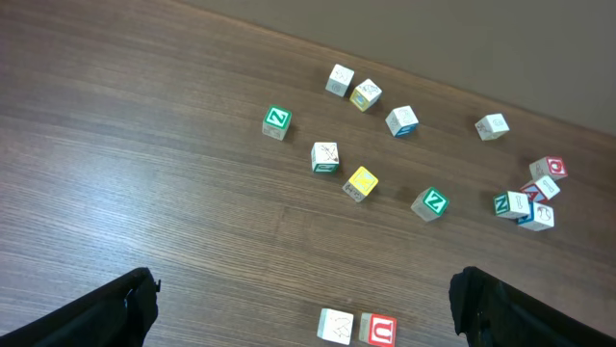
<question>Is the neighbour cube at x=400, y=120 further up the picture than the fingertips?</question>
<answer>Yes.</answer>
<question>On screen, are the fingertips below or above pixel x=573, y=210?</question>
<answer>Below.</answer>
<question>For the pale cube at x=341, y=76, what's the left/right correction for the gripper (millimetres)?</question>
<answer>Right: 48 millimetres.</answer>
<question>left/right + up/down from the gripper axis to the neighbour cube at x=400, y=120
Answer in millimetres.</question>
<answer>Right: 132 millimetres, down: 55 millimetres.</answer>
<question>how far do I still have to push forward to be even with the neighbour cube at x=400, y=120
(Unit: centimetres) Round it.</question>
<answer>Around 36 centimetres.</answer>
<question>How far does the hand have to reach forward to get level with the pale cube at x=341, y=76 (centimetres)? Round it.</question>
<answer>Around 40 centimetres.</answer>
